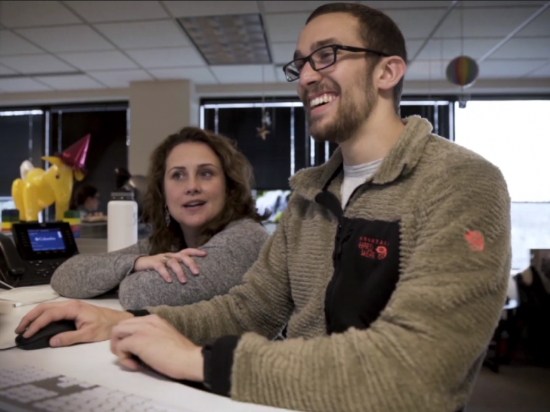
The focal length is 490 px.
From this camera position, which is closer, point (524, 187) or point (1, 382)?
point (1, 382)

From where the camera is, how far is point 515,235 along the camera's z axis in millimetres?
5951

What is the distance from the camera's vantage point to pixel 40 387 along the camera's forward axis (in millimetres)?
602

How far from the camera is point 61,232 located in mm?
1830

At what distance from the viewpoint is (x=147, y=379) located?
0.72 m

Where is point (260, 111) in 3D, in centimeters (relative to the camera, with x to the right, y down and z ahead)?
(-19, -124, 645)

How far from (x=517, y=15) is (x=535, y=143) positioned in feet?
7.34

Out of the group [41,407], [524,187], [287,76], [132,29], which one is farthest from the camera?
[524,187]

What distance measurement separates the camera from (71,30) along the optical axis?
166 inches

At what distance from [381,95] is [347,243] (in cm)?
35

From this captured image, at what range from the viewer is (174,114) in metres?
5.88

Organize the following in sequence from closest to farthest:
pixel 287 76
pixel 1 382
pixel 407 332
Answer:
1. pixel 1 382
2. pixel 407 332
3. pixel 287 76

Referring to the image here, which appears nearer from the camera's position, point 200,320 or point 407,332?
point 407,332

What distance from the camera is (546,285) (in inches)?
153

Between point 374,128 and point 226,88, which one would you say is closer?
point 374,128

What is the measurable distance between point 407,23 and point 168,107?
2.98m

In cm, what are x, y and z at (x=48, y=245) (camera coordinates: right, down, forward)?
(-83, 14, 176)

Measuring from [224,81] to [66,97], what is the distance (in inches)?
87.5

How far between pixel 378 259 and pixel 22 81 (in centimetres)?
597

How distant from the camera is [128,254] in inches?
57.4

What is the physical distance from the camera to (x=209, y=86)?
239 inches

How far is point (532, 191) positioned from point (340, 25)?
5.64 meters

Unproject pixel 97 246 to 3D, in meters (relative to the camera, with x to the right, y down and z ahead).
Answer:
(-0.78, 0.18, 2.11)
